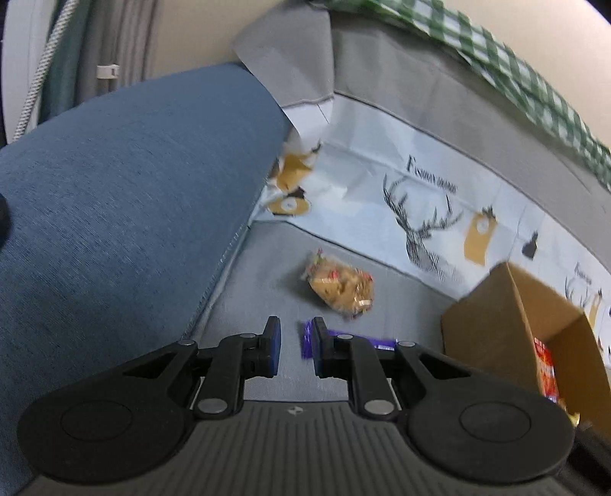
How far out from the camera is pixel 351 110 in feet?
1.385

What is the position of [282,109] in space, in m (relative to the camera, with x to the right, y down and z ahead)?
(-0.020, -0.197, 0.349)

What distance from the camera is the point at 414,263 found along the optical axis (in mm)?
429

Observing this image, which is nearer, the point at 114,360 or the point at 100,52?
the point at 114,360

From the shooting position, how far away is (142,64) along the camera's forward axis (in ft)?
1.807

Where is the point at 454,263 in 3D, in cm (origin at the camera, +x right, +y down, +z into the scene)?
(29.0, 1.5, 47.0)

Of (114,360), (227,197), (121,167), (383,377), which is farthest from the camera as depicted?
(227,197)

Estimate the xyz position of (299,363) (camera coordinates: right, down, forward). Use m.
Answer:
(0.002, 0.103, 0.261)

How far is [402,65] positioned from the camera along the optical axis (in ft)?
1.259

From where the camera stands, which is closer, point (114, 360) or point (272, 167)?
point (114, 360)

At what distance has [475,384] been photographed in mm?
62

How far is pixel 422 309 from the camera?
1.198 feet

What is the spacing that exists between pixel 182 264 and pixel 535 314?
0.485 meters

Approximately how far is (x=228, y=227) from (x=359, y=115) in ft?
1.040

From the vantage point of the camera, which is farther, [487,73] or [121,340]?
[487,73]

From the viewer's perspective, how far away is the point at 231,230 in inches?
10.64

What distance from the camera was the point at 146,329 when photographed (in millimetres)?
129

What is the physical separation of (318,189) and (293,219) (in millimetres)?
99

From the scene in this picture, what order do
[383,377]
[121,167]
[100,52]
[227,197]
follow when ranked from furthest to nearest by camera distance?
[100,52] → [227,197] → [121,167] → [383,377]

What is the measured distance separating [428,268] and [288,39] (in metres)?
0.435

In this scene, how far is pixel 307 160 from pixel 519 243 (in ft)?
1.671

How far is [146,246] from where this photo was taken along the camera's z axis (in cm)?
13.1

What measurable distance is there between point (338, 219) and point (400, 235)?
129 millimetres
